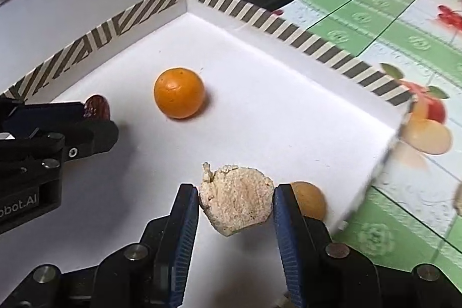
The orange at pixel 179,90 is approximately 1.4 inches in width.
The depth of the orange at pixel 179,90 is 7.7 inches.
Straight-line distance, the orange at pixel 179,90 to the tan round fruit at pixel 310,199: 4.1 inches.
